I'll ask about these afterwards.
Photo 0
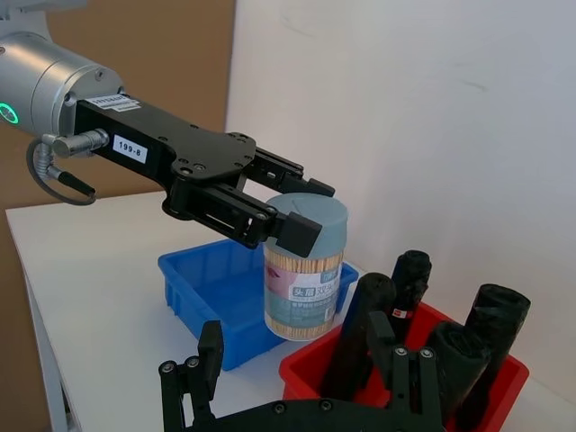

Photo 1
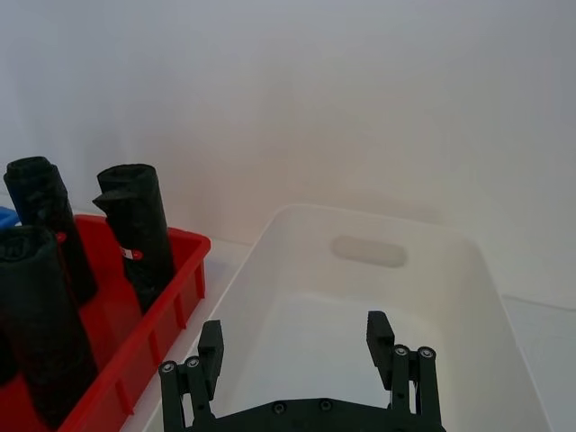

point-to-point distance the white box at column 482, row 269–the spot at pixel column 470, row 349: 6.6cm
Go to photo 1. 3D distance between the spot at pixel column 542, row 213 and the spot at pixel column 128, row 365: 41.8cm
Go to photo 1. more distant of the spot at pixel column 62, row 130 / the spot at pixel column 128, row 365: The spot at pixel column 62, row 130
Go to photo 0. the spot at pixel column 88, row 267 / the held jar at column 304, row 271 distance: 47.6cm
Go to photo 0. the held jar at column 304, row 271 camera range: 19.4cm
